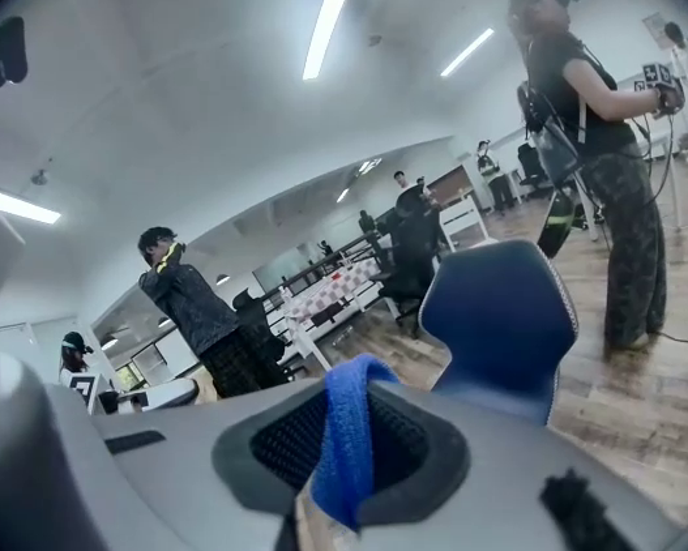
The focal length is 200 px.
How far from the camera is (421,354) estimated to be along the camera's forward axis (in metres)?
1.406

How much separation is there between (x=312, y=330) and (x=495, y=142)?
5.543 metres

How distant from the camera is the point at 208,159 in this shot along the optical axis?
225.7cm

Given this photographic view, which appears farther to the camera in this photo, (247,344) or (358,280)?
(358,280)

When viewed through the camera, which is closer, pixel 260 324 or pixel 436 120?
pixel 260 324

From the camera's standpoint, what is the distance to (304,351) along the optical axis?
163.6cm

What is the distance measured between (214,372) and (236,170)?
267.6 centimetres

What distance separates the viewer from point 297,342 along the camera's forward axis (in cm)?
160.4

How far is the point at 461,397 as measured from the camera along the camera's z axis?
0.505 metres

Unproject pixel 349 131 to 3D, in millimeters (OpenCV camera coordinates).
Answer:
(79, -2603, 3094)

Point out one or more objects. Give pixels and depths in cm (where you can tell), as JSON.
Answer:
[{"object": "chair", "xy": [499, 316], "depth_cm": 44.2}, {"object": "cloth", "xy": [349, 423]}]

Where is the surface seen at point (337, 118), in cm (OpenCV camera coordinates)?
(-13.4, -282.9, 299.9)

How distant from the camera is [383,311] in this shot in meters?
2.556

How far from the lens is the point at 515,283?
390 millimetres

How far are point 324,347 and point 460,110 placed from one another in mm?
5784

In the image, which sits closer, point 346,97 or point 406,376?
point 406,376

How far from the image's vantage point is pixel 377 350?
177.9 centimetres

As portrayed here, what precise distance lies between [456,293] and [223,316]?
1.203m
